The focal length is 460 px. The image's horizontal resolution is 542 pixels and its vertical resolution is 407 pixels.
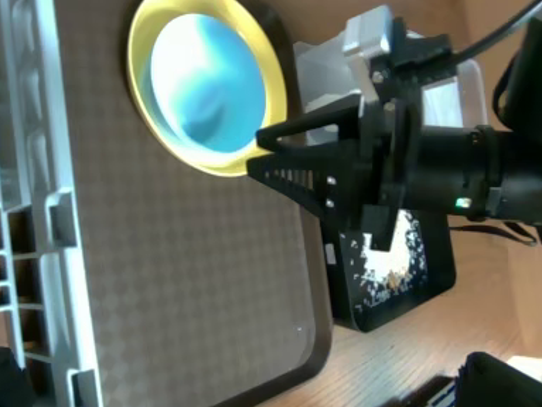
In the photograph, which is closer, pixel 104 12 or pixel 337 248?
pixel 104 12

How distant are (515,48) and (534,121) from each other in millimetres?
808

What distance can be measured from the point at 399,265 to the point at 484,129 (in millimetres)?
389

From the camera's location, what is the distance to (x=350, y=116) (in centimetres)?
30.9

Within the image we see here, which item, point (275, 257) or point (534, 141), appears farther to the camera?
point (275, 257)

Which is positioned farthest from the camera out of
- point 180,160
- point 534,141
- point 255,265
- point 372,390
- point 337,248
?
point 372,390

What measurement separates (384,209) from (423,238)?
462 mm

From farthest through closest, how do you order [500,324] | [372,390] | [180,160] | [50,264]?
[500,324], [372,390], [180,160], [50,264]

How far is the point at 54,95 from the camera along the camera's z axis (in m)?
0.241

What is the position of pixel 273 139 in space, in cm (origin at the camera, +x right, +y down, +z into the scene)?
(0.1, -4.5, 33.1)

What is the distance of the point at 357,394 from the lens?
547mm

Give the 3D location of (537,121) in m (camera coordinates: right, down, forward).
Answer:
(0.139, -0.043, 0.249)

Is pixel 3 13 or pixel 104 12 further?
pixel 104 12

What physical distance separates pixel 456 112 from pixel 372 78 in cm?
51.4

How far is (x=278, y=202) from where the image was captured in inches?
19.52

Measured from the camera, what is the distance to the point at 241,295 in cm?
44.0

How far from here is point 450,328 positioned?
742 mm

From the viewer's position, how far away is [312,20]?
591mm

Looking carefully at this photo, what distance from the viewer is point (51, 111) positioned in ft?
0.786

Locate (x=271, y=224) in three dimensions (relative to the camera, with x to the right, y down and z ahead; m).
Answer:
(-0.001, 0.022, 0.482)

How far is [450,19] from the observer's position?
0.921 m

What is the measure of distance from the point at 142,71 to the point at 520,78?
27.8 cm

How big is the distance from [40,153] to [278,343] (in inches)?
12.04
